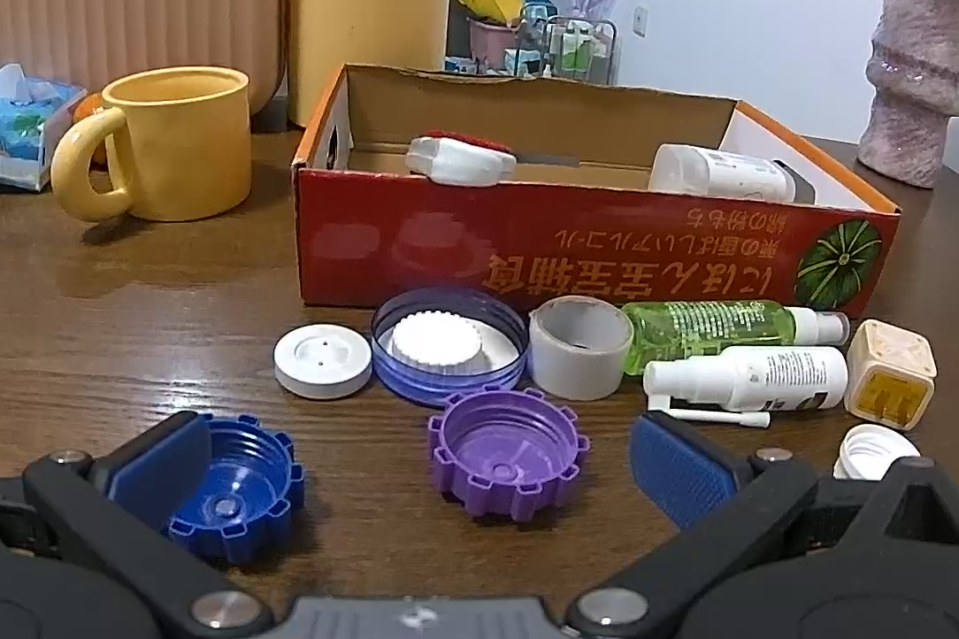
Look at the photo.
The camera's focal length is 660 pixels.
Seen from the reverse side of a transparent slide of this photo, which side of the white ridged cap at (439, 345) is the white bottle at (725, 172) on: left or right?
left
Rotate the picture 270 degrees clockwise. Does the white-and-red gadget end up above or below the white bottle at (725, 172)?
below
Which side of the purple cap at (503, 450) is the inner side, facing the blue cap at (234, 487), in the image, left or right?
left
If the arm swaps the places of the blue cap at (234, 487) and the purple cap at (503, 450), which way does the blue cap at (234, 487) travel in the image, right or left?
right
